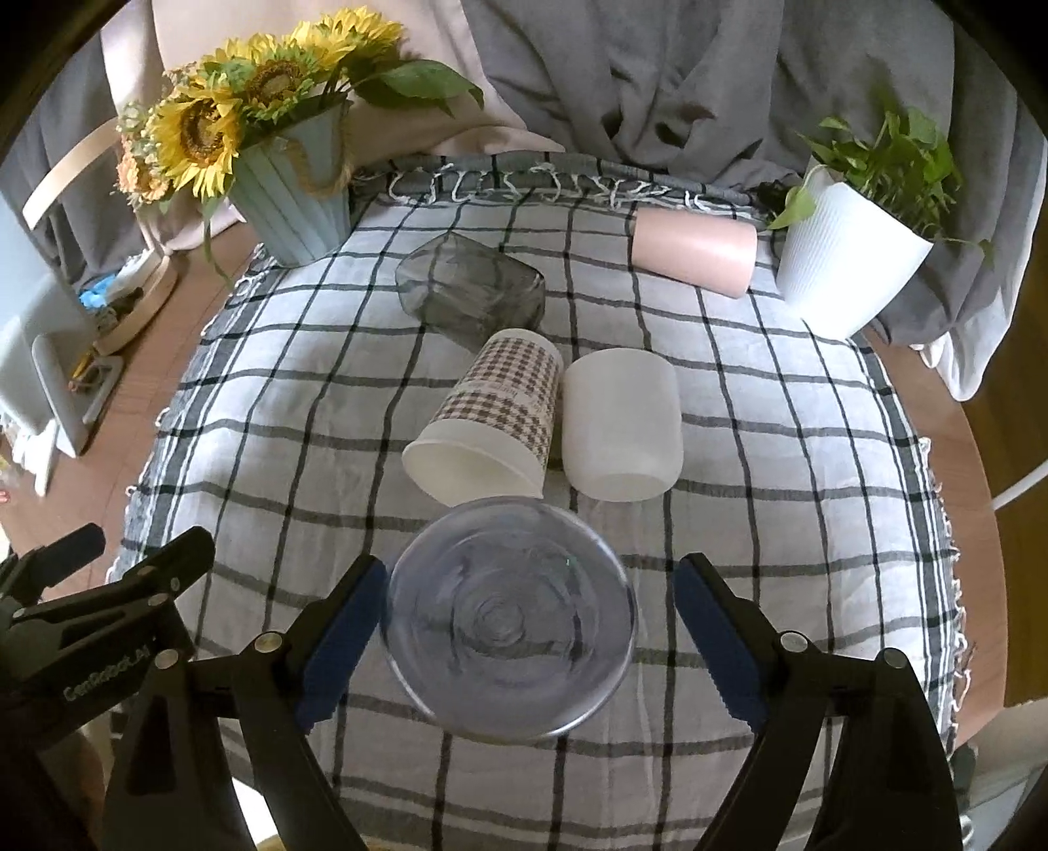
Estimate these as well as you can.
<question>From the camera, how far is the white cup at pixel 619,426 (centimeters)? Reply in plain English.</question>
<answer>Relative to the camera, the white cup at pixel 619,426 sits at a depth of 19.0 cm.</answer>
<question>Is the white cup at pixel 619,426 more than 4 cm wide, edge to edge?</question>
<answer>yes</answer>
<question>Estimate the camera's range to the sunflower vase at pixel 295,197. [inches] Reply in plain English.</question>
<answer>The distance from the camera to the sunflower vase at pixel 295,197 is 10.6 in.</answer>
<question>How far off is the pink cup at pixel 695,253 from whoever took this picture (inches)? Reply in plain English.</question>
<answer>From the viewpoint of this photo, the pink cup at pixel 695,253 is 11.3 in away.</answer>
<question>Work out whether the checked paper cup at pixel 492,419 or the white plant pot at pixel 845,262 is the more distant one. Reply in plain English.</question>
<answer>From the camera's viewpoint, the farther of the checked paper cup at pixel 492,419 and the white plant pot at pixel 845,262 is the white plant pot.</answer>
